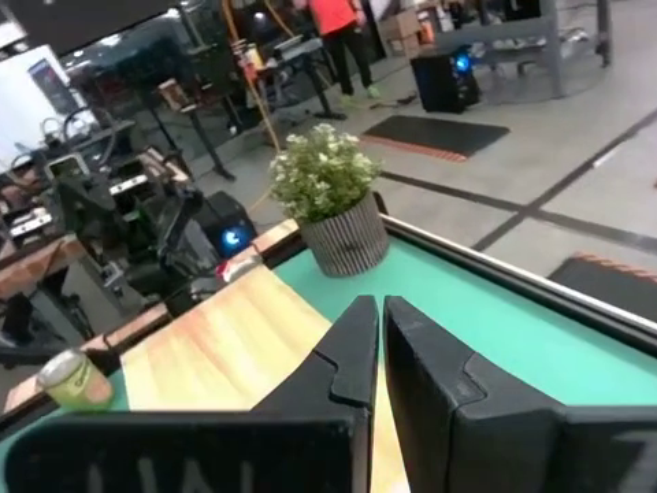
> From where this photo was taken, how far away is the spot at (148, 29)?
3.37 m.
> Depth of the spot at (468, 173) from the viewer?
2.53 m.
> What is the distance between the camera and the spot at (130, 334)?
0.77 m.
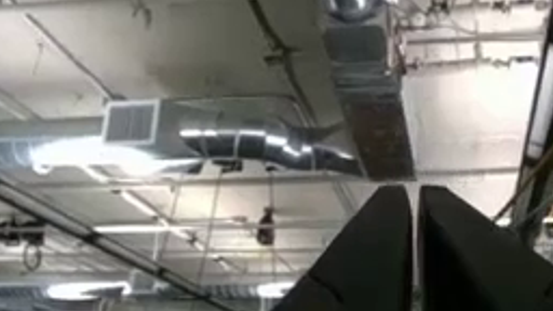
> From where this photo was taken, how far away is the spot at (31, 74)?
3.91 m.
> Depth of the spot at (409, 141) from the viewer?
3.68 m.
> What is the distance between the camera and the spot at (61, 61)?
3.77 m.
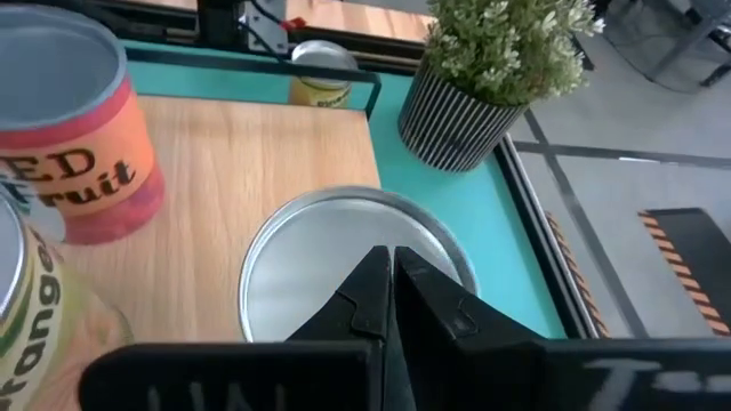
> From where this photo was taken, how far away is the spot at (223, 182)?
0.22 m.
> Depth of the spot at (130, 182) from the viewer?
0.17 m.
> What is the distance between the camera and the spot at (451, 63)?
0.34 m.
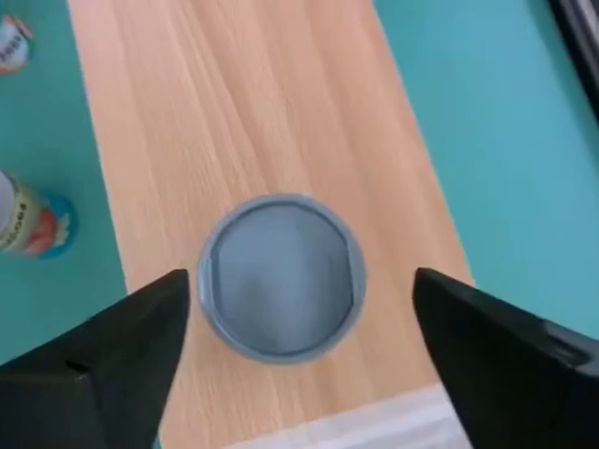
> From where this photo was taken, how far away is the spot at (187, 304)?
0.10 m.
> Depth of the spot at (82, 266) from the viewer?
0.38 m.
> What is the distance between the camera and the spot at (126, 187)?
0.24 m.
